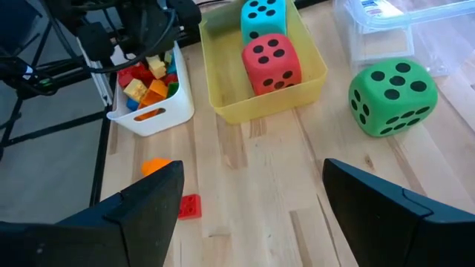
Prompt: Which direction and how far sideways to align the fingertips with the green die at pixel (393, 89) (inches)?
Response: Right: 7.4 inches.

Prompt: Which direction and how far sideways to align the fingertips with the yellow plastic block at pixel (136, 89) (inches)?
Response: Left: 7.7 inches.

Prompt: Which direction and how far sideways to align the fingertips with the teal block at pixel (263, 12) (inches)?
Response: Right: 1.4 inches.

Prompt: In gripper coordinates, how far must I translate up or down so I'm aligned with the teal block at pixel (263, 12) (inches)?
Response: Up: 4.1 inches.

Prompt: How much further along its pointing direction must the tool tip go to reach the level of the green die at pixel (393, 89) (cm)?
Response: 20.6 centimetres.

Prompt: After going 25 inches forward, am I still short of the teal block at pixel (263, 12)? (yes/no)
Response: No.

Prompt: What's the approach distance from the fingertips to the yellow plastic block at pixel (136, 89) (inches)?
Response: 13.8 inches.

